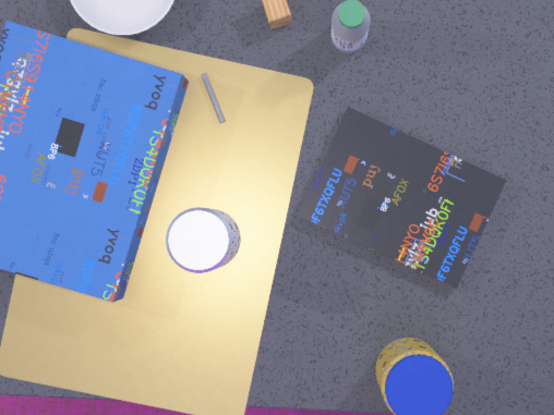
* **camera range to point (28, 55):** 1061mm
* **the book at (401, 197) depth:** 1071mm
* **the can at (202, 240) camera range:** 990mm
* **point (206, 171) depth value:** 1102mm
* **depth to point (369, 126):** 1075mm
